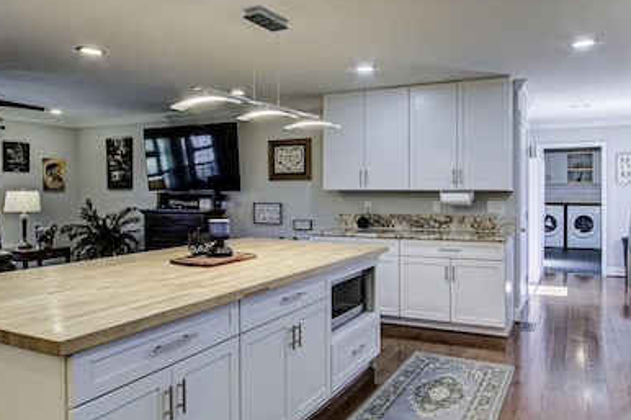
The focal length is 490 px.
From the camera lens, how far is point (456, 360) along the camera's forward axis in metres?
3.64

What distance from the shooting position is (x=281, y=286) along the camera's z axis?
7.83 ft

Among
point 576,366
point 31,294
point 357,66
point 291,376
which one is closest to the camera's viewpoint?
point 31,294

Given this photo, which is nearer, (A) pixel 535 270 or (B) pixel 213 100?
(B) pixel 213 100

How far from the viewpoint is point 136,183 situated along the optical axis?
7.62 metres

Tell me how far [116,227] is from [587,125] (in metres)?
6.98

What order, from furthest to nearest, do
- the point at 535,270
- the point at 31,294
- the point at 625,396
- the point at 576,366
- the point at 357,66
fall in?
1. the point at 535,270
2. the point at 357,66
3. the point at 576,366
4. the point at 625,396
5. the point at 31,294

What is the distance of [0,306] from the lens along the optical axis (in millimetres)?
1802

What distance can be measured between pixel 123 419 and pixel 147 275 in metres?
0.93

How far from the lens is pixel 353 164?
17.1 feet

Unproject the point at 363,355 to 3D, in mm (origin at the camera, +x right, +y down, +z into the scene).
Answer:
(328, 957, 3227)

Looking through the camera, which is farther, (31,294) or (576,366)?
(576,366)

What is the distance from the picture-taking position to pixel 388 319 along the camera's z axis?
476 centimetres

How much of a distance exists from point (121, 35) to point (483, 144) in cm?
309

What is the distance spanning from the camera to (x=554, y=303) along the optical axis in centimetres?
543

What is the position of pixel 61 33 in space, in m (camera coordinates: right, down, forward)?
(-1.68, -1.18, 3.45)

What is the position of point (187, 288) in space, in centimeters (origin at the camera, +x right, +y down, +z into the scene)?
(-52, 32, 208)

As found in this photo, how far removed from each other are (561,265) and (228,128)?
586cm

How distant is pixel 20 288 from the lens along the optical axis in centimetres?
213

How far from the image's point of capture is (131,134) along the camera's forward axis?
7.61m

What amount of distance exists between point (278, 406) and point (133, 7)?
2.31 m

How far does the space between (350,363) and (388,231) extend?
2.37 meters

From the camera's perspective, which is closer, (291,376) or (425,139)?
(291,376)
